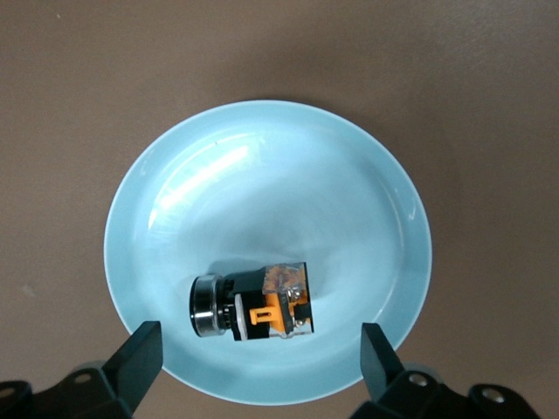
Looking at this photo, is the spot at pixel (515,374) or the spot at pixel (349,141) farther from where the picture was taken? Use a full sentence.
Depth comparison of the spot at pixel (515,374) and the spot at pixel (349,141): the farther is the spot at pixel (515,374).
How far into the scene is the spot at pixel (403,65), counting from the camera in centimetres? A rough figure will do. Use a full sentence.
The spot at pixel (403,65) sits 18 cm from the camera.
So how far away from us is the spot at pixel (109,141) in this picture in centimetres? A rough figure will do. Use a full sentence.
The distance between the camera and the spot at pixel (109,141) comes out to 19 cm.
